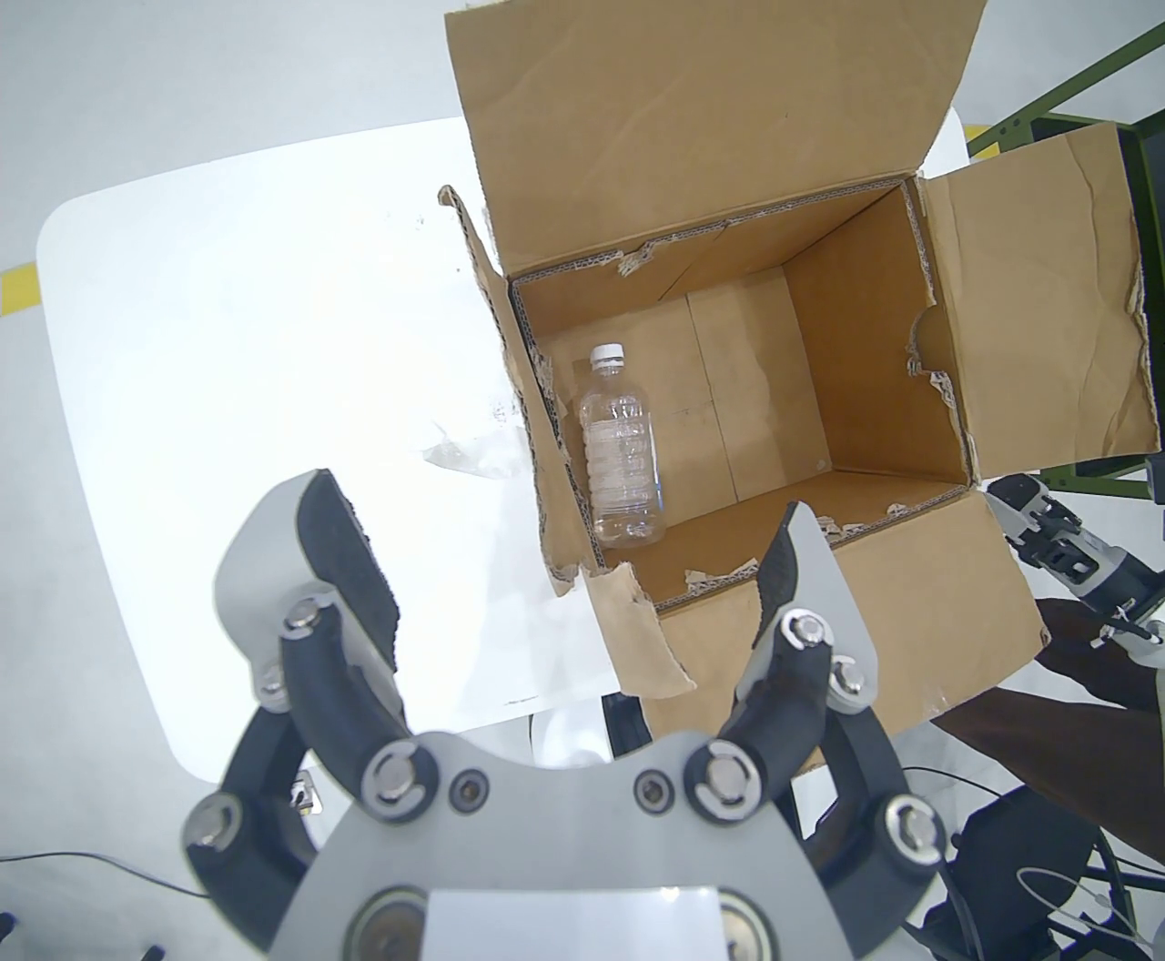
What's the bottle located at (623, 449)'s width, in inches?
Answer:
I'd estimate 2.4in.
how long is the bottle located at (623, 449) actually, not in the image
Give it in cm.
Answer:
Looks like 18.2cm.
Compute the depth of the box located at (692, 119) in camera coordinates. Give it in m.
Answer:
The box located at (692, 119) sits about 0.215m away.
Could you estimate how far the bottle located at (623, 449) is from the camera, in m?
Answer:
Maybe 0.388m.
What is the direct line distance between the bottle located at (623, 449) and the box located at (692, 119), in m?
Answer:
It's about 0.234m.
